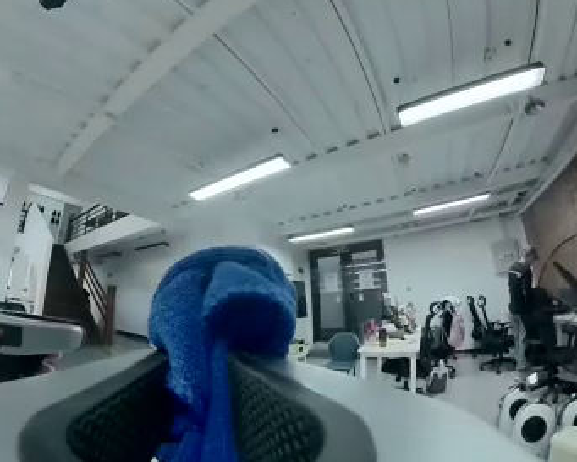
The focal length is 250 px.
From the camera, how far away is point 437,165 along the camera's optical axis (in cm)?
361.7

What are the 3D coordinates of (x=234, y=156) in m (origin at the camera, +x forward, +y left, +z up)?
(2.880, 0.598, 0.872)

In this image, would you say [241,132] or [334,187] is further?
[334,187]

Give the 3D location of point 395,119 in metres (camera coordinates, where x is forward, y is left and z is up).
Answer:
(2.540, -1.111, 1.088)

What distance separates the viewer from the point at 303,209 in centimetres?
477.8

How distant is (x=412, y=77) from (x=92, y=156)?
3.414 meters

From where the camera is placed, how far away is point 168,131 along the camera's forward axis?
229.4 centimetres

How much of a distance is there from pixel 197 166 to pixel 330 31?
211.2cm

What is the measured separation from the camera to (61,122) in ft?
5.766

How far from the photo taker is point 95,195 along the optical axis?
289.5 centimetres

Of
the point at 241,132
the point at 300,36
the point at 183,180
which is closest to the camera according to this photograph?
the point at 300,36

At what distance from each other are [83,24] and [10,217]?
2.417 metres

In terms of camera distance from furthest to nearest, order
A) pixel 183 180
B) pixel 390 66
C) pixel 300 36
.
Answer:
1. pixel 183 180
2. pixel 390 66
3. pixel 300 36

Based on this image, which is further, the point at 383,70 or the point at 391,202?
the point at 391,202

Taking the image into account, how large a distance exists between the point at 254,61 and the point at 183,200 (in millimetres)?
2740

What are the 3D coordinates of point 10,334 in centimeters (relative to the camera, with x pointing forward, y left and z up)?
(12.8, 23.1, -9.6)

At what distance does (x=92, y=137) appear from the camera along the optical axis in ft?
6.084

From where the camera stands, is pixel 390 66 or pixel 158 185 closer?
pixel 390 66

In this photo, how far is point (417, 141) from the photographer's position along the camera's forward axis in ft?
8.484

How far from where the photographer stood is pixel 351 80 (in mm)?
2018

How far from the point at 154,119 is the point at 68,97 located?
2.764ft

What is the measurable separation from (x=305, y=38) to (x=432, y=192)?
11.886 feet

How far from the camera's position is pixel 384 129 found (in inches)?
105.51
